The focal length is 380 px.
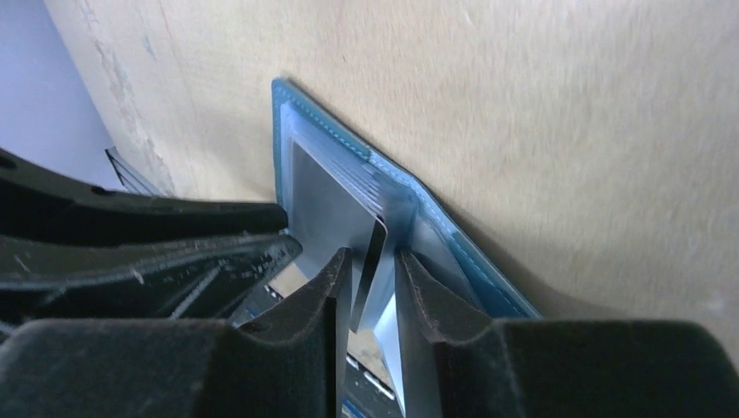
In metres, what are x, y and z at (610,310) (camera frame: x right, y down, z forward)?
(0.062, 0.025, 0.100)

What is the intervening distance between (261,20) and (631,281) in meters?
0.16

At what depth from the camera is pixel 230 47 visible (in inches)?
7.13

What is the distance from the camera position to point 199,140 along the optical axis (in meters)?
0.27

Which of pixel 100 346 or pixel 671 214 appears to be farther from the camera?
pixel 671 214

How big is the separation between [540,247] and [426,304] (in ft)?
0.14

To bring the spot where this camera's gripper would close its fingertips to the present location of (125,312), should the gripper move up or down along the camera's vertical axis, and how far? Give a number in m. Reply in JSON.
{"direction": "down", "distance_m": 0.021}

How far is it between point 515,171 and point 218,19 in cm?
15.8

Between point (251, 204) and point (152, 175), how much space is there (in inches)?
13.52

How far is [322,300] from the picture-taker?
91 mm

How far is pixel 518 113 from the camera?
9.4 cm

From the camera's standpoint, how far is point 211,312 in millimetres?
162

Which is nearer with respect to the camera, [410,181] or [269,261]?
[410,181]

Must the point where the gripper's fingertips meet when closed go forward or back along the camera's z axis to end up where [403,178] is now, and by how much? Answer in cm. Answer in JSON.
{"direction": "back", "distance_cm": 1.8}

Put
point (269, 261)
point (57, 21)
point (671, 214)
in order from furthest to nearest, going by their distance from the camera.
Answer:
point (57, 21) > point (269, 261) > point (671, 214)

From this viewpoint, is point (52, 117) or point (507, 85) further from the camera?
point (52, 117)

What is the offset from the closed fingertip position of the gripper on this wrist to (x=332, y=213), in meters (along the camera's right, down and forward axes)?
(-0.017, -0.016, 0.011)

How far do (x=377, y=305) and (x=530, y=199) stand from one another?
91 millimetres

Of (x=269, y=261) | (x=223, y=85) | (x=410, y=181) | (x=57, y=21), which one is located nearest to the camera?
(x=410, y=181)

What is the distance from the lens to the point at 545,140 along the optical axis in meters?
0.09

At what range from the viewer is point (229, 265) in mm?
156

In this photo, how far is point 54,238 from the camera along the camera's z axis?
153 millimetres

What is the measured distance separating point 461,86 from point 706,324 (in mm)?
81

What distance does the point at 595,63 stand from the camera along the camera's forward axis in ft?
0.25

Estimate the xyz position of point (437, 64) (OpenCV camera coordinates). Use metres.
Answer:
(0.017, -0.042, 0.104)

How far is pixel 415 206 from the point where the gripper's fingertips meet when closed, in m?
0.03

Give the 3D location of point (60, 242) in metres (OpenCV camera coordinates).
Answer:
(-0.131, 0.011, 0.155)
